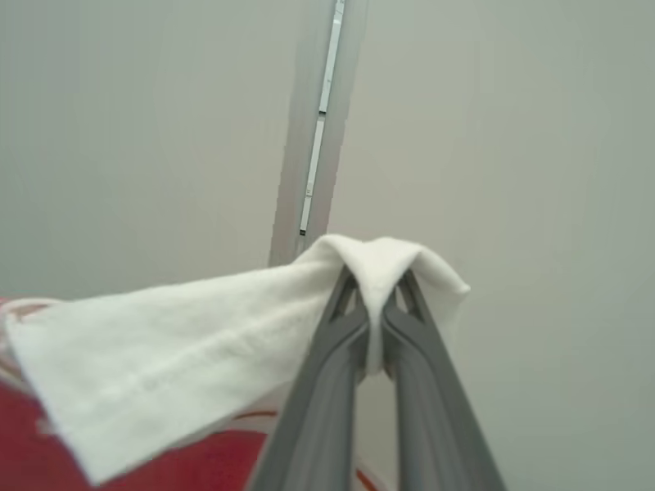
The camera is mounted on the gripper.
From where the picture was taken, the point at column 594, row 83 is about 0.458 meters away.
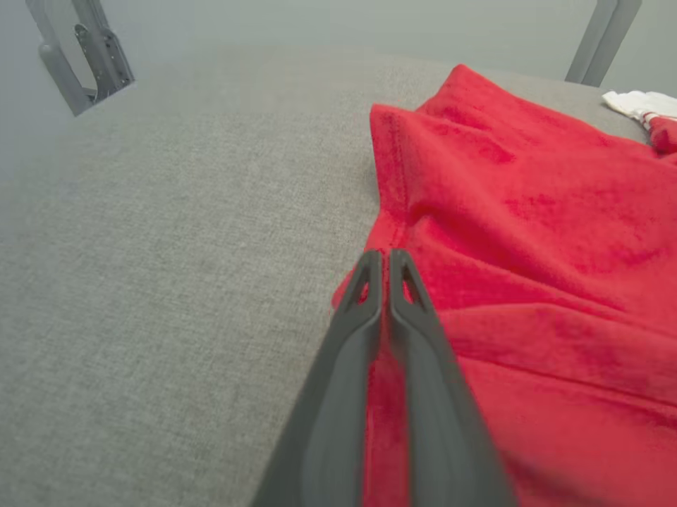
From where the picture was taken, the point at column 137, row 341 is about 0.150 meters away.
